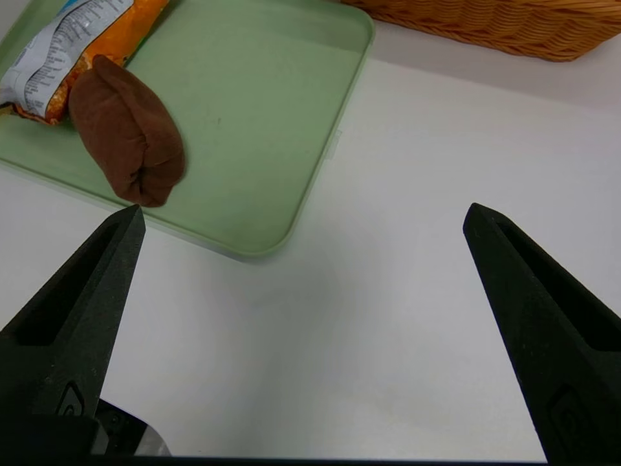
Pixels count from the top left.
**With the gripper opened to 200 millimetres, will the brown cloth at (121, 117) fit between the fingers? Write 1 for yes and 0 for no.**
1

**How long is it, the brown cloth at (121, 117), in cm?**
Estimated 12.4 centimetres.

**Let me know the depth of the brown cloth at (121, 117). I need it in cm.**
32.4 centimetres or so.

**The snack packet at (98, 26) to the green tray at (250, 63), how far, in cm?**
Just about 14.3 centimetres.

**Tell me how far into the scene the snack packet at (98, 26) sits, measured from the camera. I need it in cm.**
38.1 centimetres from the camera.

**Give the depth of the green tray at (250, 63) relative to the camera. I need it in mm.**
About 406 millimetres.

